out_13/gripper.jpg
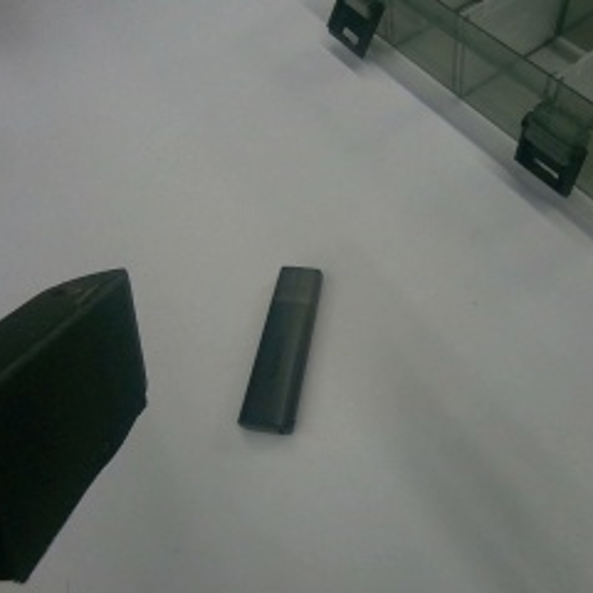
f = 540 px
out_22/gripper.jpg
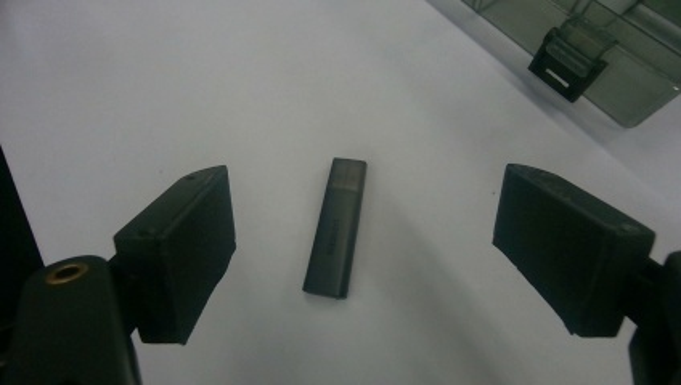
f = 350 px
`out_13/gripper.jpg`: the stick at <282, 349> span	6.1 cm
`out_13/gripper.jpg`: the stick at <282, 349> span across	1.7 cm
